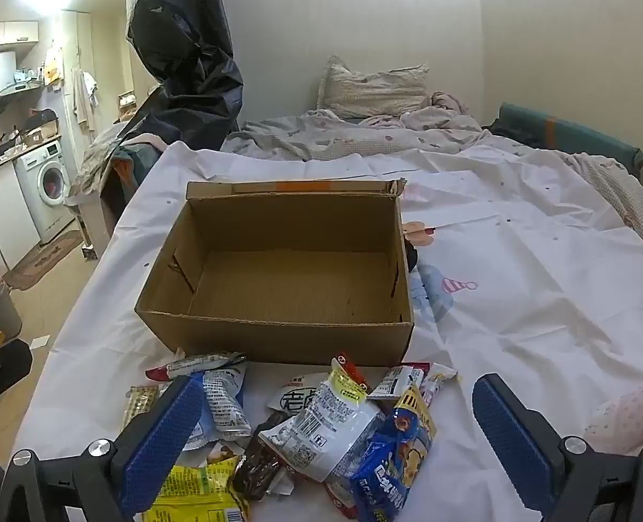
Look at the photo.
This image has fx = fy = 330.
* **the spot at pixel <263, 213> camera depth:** 0.427 metres
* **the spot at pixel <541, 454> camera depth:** 0.056 metres
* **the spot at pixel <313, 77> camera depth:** 1.592 metres
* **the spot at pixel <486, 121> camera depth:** 1.663 metres
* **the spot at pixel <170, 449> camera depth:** 0.079 metres
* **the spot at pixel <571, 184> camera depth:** 0.616 metres
